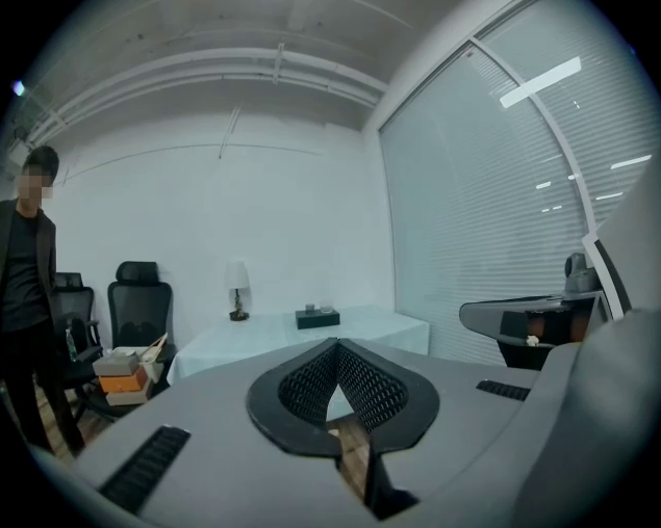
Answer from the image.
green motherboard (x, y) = No green motherboard in view
